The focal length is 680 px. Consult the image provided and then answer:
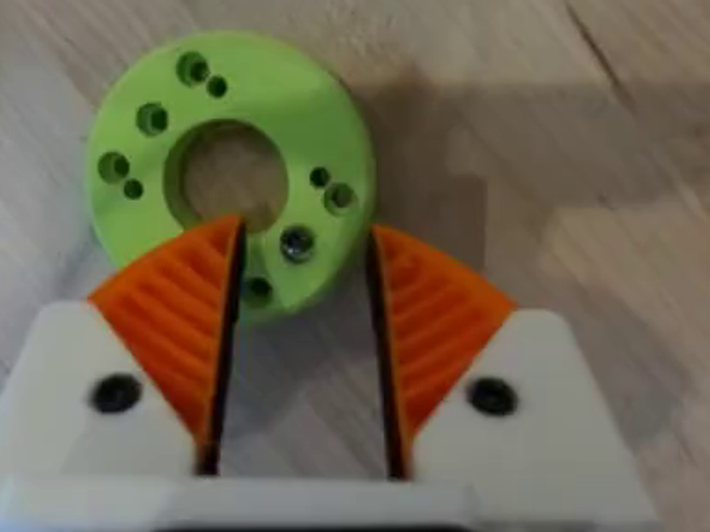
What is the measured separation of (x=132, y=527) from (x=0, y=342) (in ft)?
0.482

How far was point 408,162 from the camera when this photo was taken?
21.6 cm

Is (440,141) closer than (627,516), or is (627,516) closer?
(627,516)

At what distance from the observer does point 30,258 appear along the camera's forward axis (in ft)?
0.735

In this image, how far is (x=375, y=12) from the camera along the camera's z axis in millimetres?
207

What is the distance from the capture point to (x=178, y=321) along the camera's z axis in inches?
6.43

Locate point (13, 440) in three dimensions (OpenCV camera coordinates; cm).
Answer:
(-6.7, 3.5, 13.0)

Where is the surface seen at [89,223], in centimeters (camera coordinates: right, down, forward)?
(-8.9, -1.4, 22.1)

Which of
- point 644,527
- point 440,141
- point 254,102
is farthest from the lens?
point 440,141

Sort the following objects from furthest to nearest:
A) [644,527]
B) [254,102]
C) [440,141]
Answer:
[440,141]
[254,102]
[644,527]

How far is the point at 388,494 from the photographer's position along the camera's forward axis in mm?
118

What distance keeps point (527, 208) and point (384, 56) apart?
0.065 meters

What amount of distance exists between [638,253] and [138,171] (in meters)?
0.156

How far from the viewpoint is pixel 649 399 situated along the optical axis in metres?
0.230

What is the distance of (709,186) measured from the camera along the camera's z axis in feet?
0.711

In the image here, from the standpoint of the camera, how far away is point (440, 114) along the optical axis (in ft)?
0.699

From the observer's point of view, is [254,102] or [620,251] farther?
[620,251]

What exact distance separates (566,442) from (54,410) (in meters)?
0.104

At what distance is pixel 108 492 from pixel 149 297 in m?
0.059

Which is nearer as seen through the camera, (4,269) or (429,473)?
(429,473)

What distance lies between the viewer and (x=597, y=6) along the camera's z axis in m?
0.207

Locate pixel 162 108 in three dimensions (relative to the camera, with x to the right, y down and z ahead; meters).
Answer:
(-0.058, -0.048, 0.199)
